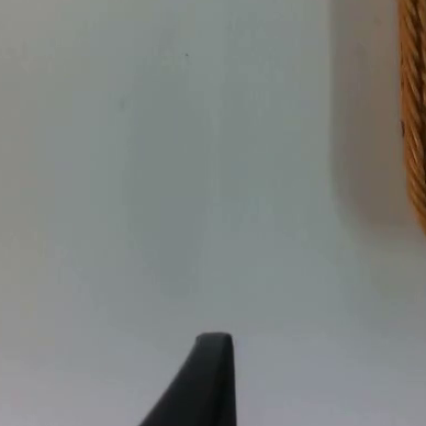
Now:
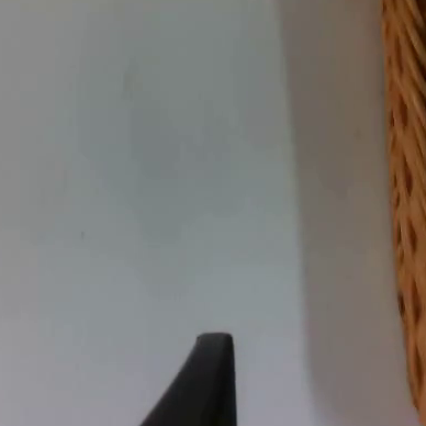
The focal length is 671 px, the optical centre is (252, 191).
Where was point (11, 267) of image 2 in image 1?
[147, 74]
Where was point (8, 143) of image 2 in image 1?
[154, 5]
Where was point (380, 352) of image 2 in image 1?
[393, 172]
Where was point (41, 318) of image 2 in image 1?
[161, 107]
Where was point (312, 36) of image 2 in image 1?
out of view
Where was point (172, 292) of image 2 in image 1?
[247, 107]
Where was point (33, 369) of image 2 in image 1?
[153, 136]
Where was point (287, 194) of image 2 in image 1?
[331, 59]
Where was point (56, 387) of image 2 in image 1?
[166, 149]
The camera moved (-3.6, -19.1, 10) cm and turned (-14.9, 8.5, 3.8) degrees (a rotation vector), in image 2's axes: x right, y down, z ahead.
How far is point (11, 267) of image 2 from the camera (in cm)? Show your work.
In image 1: (147, 74)
Lens distortion: small
Corrected for the turn = (147, 74) rotated by (14.9, -8.5, -3.8) degrees = (13, -116)
Disparity in y = -116 - 267 = -383 px
Pixels from centre = -116 - 191 = -307 px
Depth = (focal length * move down - pixels from centre * move ahead) / disparity = (671 * (-19.1) - (-307) * 10) / (-383) = (-12816.1 - (-3070)) / (-383) = -9746.1 / (-383) = 25.4 cm
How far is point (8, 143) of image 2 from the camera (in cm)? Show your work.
In image 1: (154, 5)
Lens distortion: small
Corrected for the turn = (154, 5) rotated by (14.9, -8.5, -3.8) degrees = (10, -202)
Disparity in y = -202 - 143 = -345 px
Pixels from centre = -202 - 191 = -393 px
Depth = (focal length * move down - pixels from centre * move ahead) / disparity = (671 * (-19.1) - (-393) * 10) / (-345) = (-12816.1 - (-3930)) / (-345) = -8886.1 / (-345) = 25.8 cm
